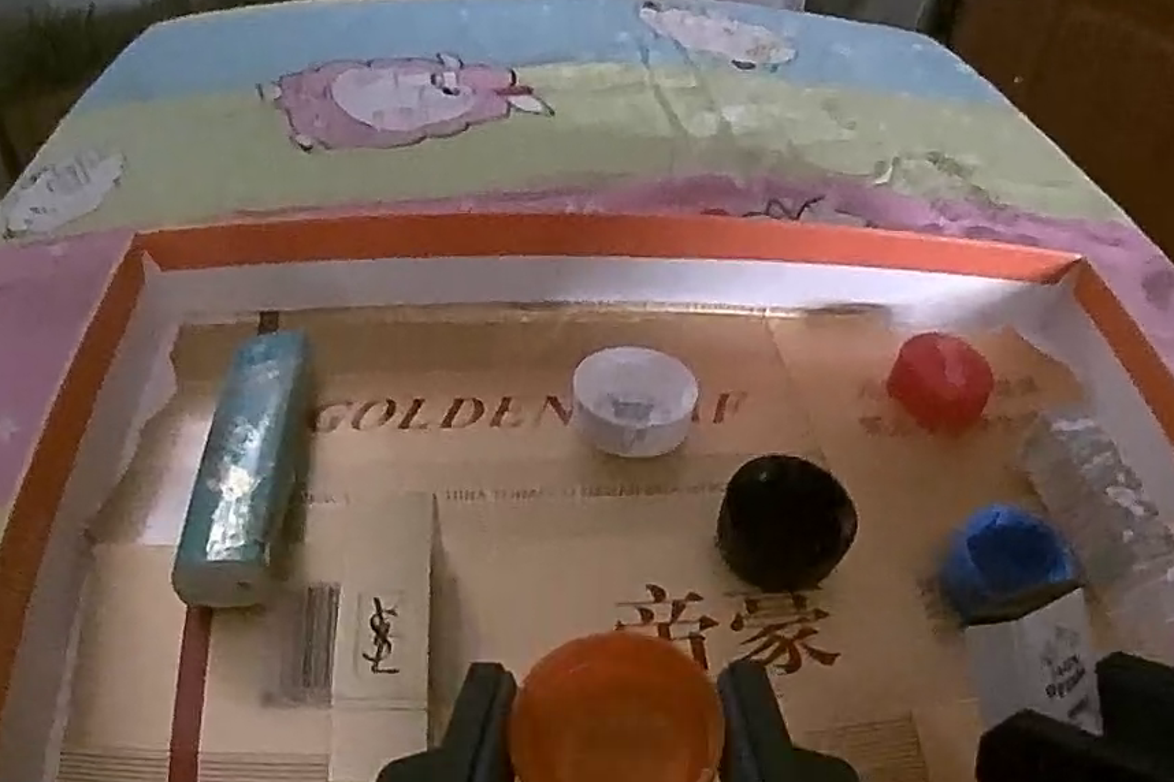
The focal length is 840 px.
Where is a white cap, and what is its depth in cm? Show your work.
Location: (632, 394)
Edge pixels: (574, 401), (697, 401)
Size in the image = 697 - 574 = 123 px
True size: about 3.0 cm
Distance = focal length * true size / size in the image = 840 * 3.0 / 123 = 20.5 cm
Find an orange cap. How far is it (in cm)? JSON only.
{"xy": [617, 721], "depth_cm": 11.4}
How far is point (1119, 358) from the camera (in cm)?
23.3
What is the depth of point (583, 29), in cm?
41.8
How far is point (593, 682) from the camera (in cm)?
11.6
